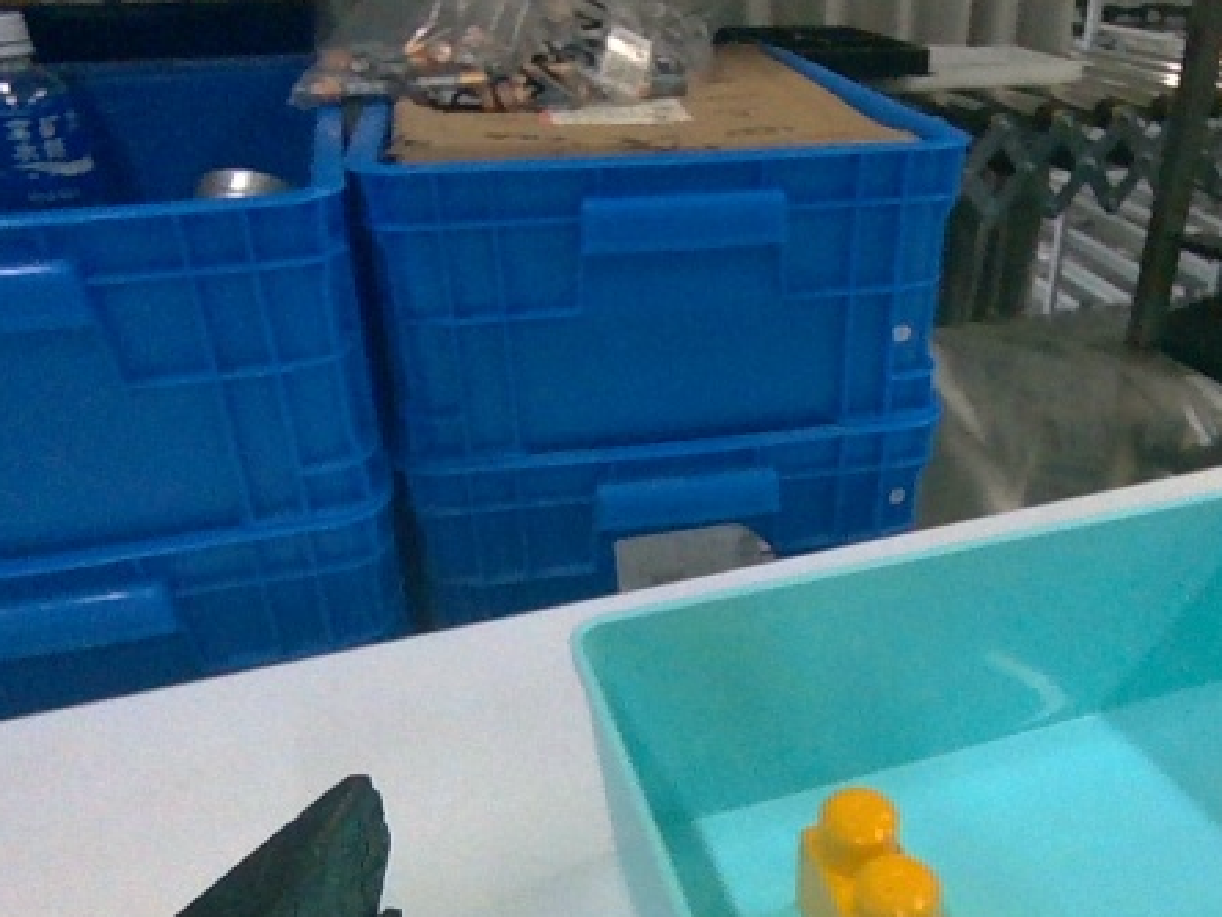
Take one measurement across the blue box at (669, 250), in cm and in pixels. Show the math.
Physical size ≈ 30.3 cm
Edge pixels: (375, 280), (942, 223)
Size in pixels = sqrt((942 - 375)^2 + (280 - 223)^2) = 570 px
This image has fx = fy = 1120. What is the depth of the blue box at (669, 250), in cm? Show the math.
Depth = focal length * physical size / size in pixels = 1120 * 30.3 / 570 = 59.5 cm
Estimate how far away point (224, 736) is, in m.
0.487
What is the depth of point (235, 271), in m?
0.482
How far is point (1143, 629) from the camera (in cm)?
48.0
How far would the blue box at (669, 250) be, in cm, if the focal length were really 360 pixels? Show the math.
Depth = focal length * physical size / size in pixels = 360 * 30.3 / 570 = 19.1 cm
